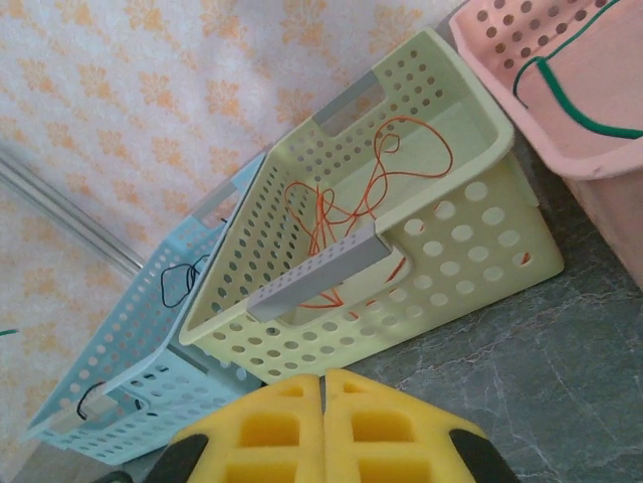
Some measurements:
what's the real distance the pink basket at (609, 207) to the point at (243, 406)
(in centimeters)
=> Around 11.6 cm.
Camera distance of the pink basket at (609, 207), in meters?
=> The camera is 0.116 m from the pink basket at (609, 207).
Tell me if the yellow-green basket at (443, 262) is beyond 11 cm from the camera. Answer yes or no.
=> yes
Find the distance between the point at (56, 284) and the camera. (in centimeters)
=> 67.5 cm or so.
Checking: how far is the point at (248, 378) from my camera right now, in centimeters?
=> 27.3 cm from the camera.
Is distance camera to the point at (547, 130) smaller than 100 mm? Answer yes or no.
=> no
